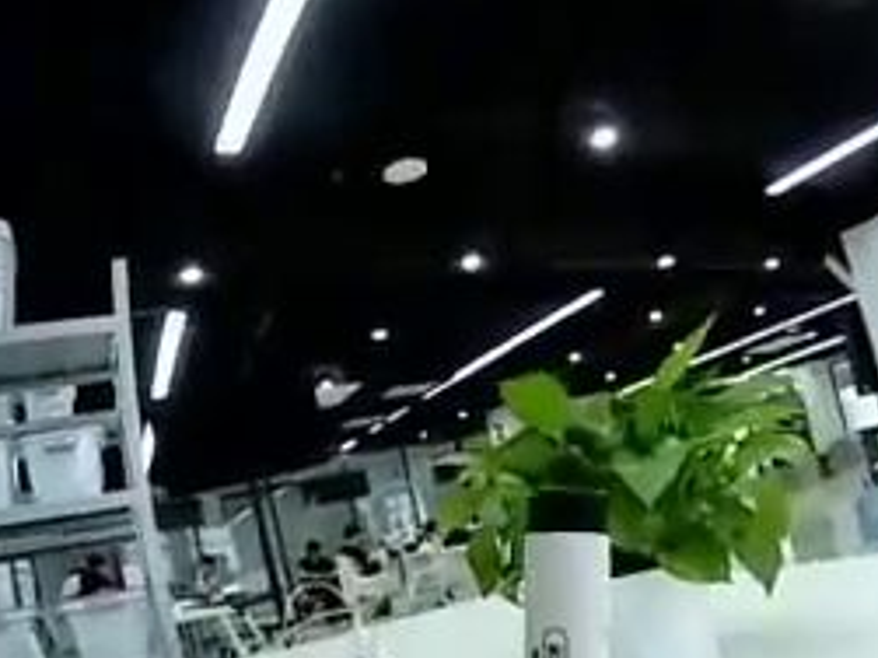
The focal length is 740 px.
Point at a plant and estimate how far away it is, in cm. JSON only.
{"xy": [687, 453], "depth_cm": 62.4}
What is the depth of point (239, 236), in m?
3.797
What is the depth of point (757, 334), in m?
5.388
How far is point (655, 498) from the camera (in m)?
0.598
